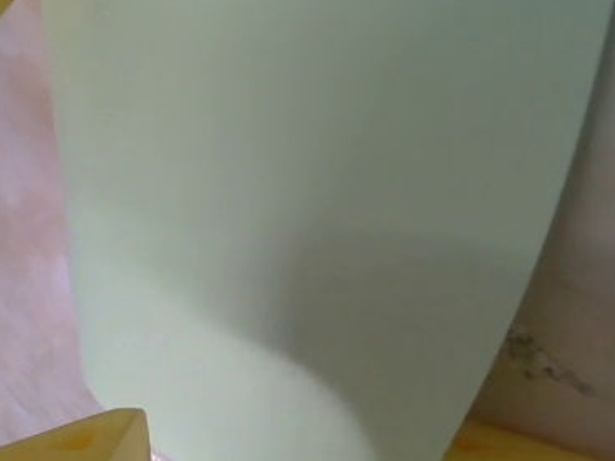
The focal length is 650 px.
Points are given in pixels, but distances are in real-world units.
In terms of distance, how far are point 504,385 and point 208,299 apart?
2.02 inches

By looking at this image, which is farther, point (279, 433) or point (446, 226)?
point (279, 433)

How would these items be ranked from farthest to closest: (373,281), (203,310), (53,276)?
(53,276) → (203,310) → (373,281)

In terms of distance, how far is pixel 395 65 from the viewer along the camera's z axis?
74mm

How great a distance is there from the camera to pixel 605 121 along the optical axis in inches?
2.50

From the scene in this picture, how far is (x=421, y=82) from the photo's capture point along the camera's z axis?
0.07 metres

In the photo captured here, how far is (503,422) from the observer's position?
0.280 ft

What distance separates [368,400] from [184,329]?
1.58 inches

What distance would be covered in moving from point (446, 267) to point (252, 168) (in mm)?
31

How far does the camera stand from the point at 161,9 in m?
0.09

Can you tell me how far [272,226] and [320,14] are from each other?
0.106ft

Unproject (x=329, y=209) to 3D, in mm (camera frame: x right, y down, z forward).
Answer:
(3, -3, 88)

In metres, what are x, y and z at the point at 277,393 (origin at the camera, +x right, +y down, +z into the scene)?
(-0.005, 0.027, 0.111)

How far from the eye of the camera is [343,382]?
0.325ft

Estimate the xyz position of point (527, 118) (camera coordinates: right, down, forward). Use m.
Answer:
(0.023, -0.012, 0.068)

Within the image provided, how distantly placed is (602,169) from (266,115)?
0.140 feet

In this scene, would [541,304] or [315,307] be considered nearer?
[541,304]

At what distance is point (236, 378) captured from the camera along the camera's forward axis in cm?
11.7

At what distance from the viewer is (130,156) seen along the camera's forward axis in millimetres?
111

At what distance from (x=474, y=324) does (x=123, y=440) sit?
4.5 centimetres

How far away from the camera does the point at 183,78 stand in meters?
0.10

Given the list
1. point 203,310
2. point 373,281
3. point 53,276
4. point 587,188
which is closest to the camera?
point 587,188

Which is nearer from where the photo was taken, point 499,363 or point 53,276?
point 499,363
